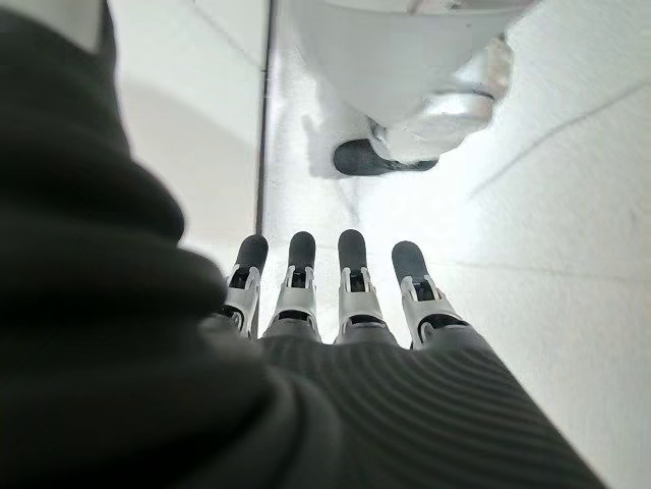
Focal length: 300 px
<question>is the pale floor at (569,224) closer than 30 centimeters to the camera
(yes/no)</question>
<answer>No</answer>
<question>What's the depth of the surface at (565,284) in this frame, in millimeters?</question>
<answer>Roughly 466 millimeters</answer>
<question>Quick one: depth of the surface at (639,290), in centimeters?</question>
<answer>Roughly 43.1 centimeters</answer>
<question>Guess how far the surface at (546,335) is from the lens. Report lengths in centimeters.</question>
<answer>Roughly 48.5 centimeters</answer>
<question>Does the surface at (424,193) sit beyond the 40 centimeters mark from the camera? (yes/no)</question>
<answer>Yes</answer>
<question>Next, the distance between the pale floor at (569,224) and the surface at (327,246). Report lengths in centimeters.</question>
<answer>Roughly 38.2 centimeters</answer>
